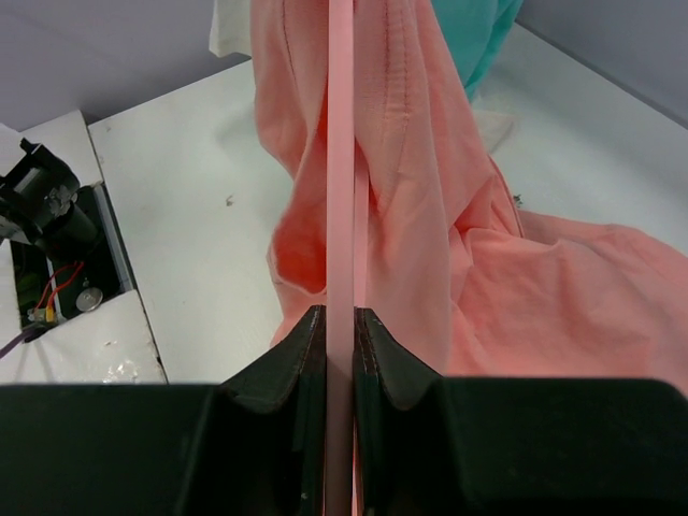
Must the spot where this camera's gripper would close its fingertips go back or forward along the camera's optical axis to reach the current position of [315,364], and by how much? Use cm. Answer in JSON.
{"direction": "back", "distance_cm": 5.6}

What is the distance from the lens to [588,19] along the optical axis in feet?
2.035

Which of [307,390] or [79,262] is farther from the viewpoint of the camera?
[79,262]

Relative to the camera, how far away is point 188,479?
0.030 meters

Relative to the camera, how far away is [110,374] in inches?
16.91

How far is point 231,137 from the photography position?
616 mm

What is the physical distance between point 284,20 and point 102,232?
1.536ft

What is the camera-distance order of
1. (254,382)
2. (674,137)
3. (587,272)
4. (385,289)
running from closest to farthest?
(254,382), (385,289), (587,272), (674,137)

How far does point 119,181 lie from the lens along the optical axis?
0.587 meters

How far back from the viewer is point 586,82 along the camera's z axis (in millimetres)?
610

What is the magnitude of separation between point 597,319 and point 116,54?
29.01 inches

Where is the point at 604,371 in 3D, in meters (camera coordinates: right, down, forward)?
(0.242, 0.105, 0.383)

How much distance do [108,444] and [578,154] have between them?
0.615 m

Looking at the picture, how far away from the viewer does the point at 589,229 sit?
0.468 meters

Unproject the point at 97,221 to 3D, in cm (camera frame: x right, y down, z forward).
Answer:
(-31.3, -4.4, 54.1)

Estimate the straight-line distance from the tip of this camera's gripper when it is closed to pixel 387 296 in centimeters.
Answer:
5.9

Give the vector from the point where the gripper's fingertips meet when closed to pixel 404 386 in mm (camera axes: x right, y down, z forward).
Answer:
(12, 3, -73)

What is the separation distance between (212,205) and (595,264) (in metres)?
0.438

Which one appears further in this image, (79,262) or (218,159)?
(218,159)

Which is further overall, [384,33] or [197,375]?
[197,375]

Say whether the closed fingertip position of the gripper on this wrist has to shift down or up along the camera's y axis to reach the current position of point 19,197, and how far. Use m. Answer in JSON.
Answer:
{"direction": "up", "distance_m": 0.077}

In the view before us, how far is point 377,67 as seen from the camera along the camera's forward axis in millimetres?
153

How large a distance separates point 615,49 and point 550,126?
17.3cm

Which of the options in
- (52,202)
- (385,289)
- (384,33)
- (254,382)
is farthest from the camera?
(52,202)

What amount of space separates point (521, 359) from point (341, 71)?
36.5 cm

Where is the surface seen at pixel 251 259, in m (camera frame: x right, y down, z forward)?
(-0.104, 0.004, 0.494)

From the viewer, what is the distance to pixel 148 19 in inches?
24.92
